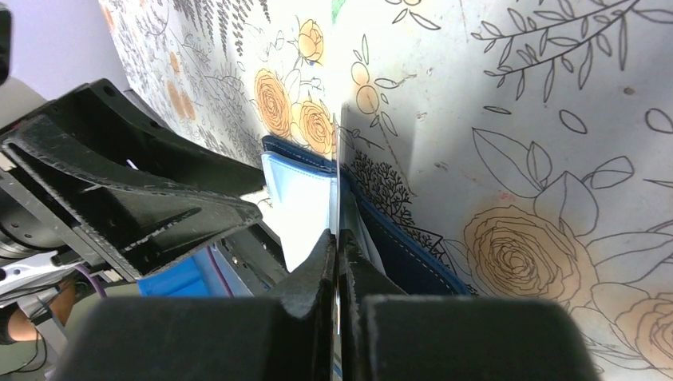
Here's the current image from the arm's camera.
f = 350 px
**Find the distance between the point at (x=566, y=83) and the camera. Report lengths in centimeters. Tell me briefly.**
Measured from the camera, the point at (x=566, y=83) is 7.9 cm away.

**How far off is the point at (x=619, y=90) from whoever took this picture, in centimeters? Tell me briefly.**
The distance between the lens and the point at (x=619, y=90) is 7.2 cm.

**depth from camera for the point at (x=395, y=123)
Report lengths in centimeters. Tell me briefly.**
From the lens, the point at (x=395, y=123) is about 12.7 cm away.

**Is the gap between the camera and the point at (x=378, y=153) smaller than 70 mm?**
No.

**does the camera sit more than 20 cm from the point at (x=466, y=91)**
No.

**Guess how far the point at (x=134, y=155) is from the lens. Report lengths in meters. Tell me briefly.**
From the viewpoint of this photo, the point at (x=134, y=155) is 0.224 m away.

